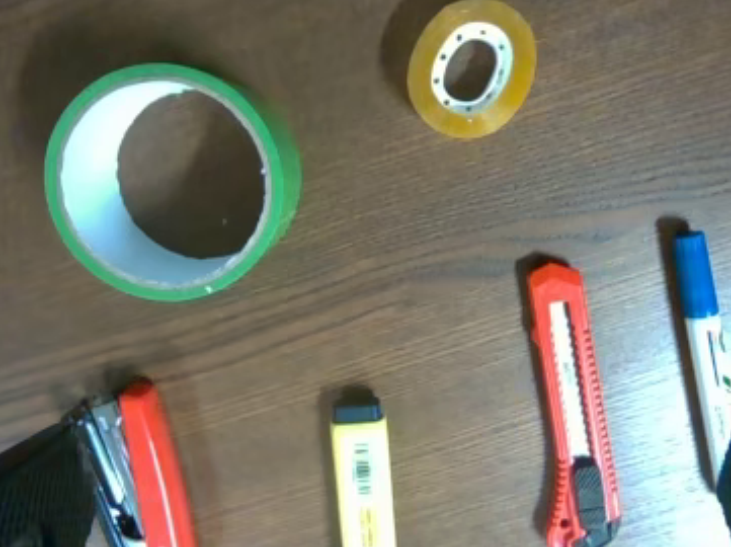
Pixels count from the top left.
Sideways distance, fingertips to the blue marker?
[a] 128 mm to the left
[b] 128 mm to the right
b
What's the distance to the blue marker from the camera position?
[a] 468 mm
[b] 295 mm
b
The green tape roll at [163, 276] sits on which side of the fingers, left or right?
[a] right
[b] left
b
fingers to the yellow tape roll at [478, 19] how far
[a] 146 mm
[b] 307 mm
[c] 100 mm
[d] 211 mm
d
What is the depth gap between the gripper fingertips and the green tape roll at [163, 276], along the approach direction only?
[a] 18 mm
[b] 75 mm
[c] 154 mm
[d] 37 mm
c
